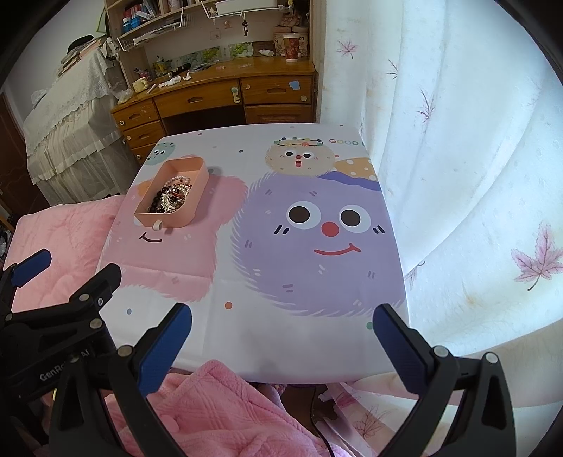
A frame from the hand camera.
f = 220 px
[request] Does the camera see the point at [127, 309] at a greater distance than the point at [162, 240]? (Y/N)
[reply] N
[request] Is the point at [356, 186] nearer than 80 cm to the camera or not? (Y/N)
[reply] Y
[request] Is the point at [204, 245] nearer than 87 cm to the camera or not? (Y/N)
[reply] Y
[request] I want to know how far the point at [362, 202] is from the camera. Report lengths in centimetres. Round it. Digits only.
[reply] 43
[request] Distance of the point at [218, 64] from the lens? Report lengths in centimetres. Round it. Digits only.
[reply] 92
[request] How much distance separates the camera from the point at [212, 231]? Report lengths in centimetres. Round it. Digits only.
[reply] 41
